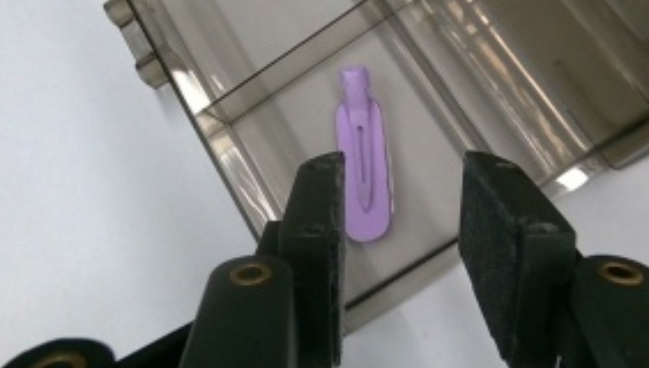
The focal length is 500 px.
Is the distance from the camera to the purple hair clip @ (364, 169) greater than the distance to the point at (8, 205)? no
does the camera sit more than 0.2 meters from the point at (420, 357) no
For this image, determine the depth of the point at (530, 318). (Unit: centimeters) 7.4 centimeters
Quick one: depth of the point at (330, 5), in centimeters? 16.8 centimeters
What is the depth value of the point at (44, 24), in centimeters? 19.4 centimeters
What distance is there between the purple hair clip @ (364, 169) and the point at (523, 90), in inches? 2.2 inches
